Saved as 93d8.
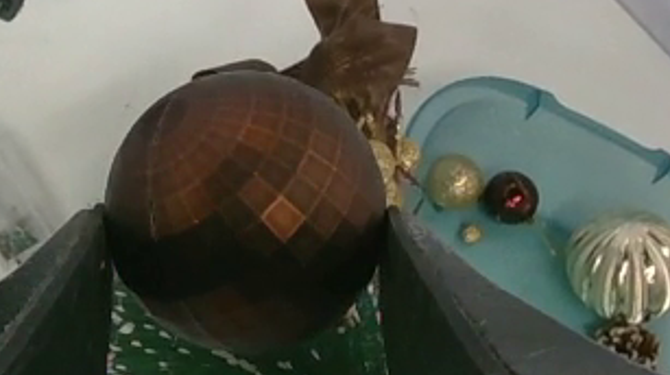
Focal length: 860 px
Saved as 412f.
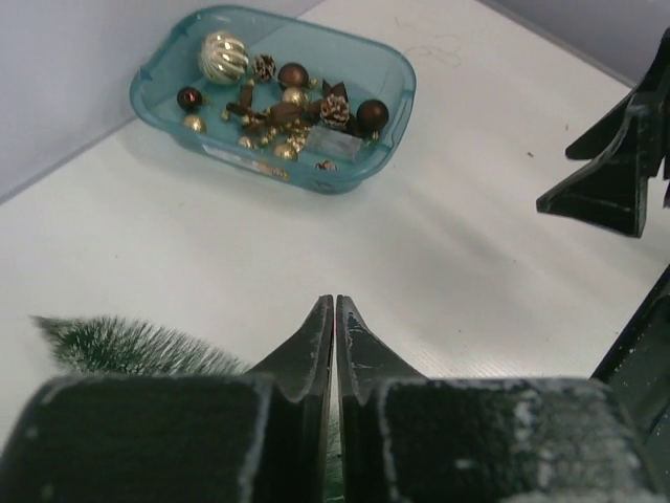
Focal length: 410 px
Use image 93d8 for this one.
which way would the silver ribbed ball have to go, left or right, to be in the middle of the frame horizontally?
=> left
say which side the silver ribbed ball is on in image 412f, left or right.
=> left
